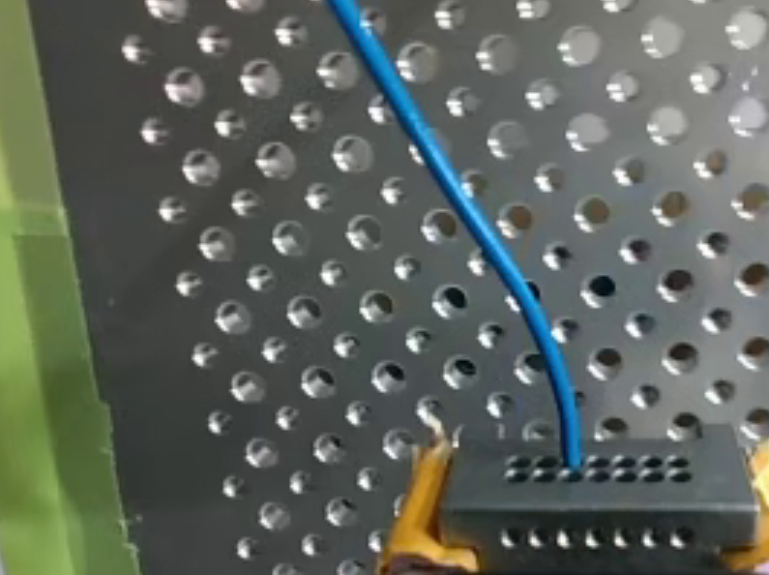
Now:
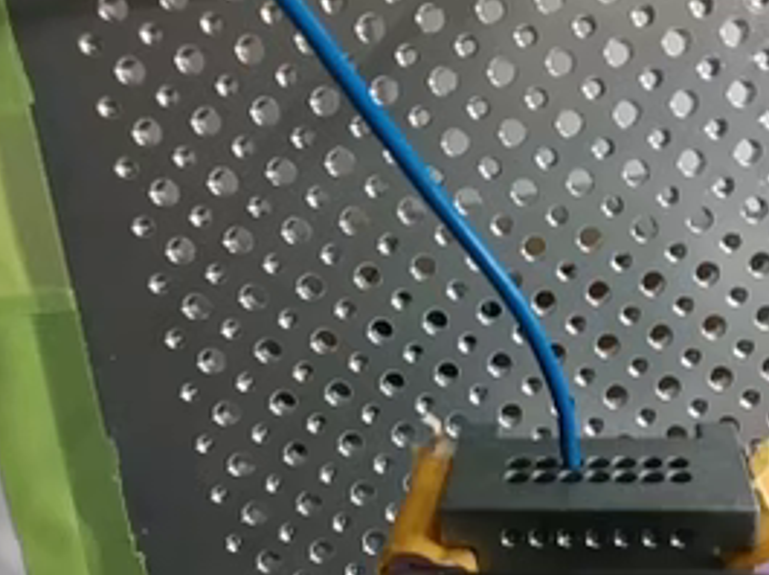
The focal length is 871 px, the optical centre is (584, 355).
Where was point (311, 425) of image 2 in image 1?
[350, 415]
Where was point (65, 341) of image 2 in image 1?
[53, 274]
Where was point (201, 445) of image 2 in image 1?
[212, 424]
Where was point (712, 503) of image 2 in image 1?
moved
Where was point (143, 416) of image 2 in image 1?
[143, 380]
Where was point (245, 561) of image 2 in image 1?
[256, 572]
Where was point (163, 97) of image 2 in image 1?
out of view
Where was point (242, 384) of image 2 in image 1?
[267, 353]
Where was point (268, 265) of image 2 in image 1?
[310, 202]
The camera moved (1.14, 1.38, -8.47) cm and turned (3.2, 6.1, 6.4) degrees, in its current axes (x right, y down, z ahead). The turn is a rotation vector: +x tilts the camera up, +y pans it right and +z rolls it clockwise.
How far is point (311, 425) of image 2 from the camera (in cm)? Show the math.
Match in image 1: (350, 415)
Lens distortion: small
With the camera's turn undone = (350, 415) rotated by (-3.2, -6.1, -6.4) degrees = (257, 499)
Disparity in y = 499 - 425 = 74 px
Pixels from centre = 499 - 355 = 144 px
Depth = (focal length * move down - pixels from centre * move ahead) / disparity = (871 * 1.38 - 144 * (-8.47)) / 74 = (1201.98 - (-1219.68)) / 74 = 2421.66 / 74 = 32.7 cm
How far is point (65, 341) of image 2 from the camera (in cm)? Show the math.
Match in image 1: (53, 274)
Lens distortion: small
With the camera's turn undone = (53, 274) rotated by (-3.2, -6.1, -6.4) degrees = (-86, 388)
Disparity in x = -86 - 65 = -151 px
Pixels from centre = -86 - 584 = -670 px
Depth = (focal length * move right - pixels from centre * move ahead) / disparity = (871 * 1.14 - (-670) * (-8.47)) / (-151) = (992.94 - 5674.9) / (-151) = -4681.96 / (-151) = 31.0 cm
